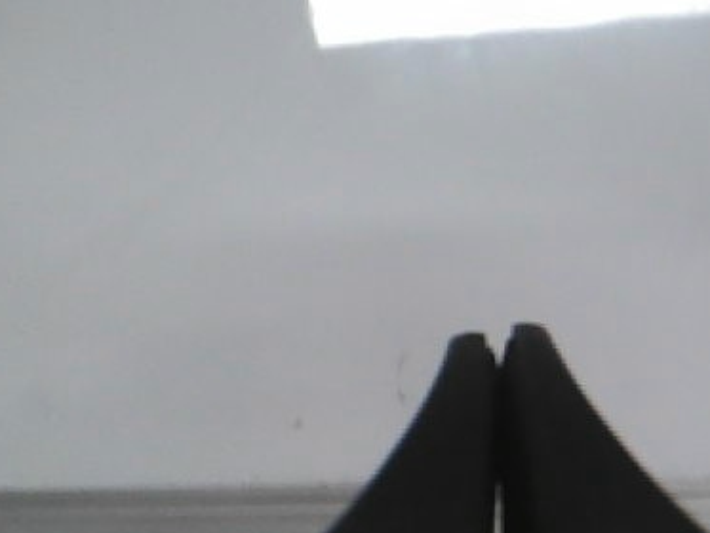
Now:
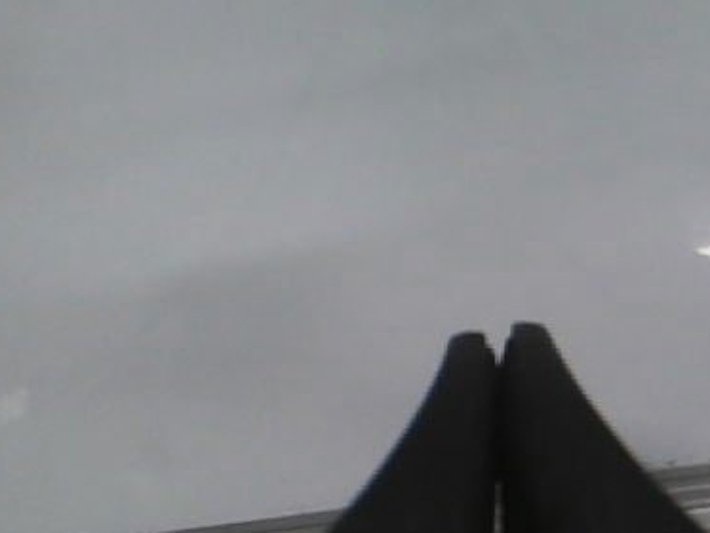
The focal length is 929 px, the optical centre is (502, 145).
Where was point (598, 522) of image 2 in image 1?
on the gripper
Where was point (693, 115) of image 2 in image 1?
[610, 148]
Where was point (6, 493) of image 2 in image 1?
out of view
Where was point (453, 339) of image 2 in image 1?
on the gripper
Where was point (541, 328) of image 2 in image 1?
on the gripper
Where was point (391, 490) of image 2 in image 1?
on the gripper
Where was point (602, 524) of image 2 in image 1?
on the gripper
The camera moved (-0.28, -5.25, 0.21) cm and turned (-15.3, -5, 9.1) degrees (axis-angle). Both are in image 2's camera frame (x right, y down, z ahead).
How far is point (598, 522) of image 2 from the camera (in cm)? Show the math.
In image 1: it moves with the camera, so can't triangulate
Depth by eye ≈ 7.3 cm
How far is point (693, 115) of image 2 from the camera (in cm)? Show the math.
In image 1: (610, 148)
Lens distortion: small
With the camera's turn undone = (610, 148) rotated by (15.3, 5, -9.1) degrees = (678, -132)
Parallax in y = -132 - 115 = -247 px
Pixels from centre = -132 - 145 = -277 px
Depth = (focal length · move down - pixels from centre · move ahead) / parallax = (929 · (-5.25) - (-277) · 0.21) / (-247) = (-4877.25 - (-58.17)) / (-247) = -4819.08 / (-247) = 19.5 cm
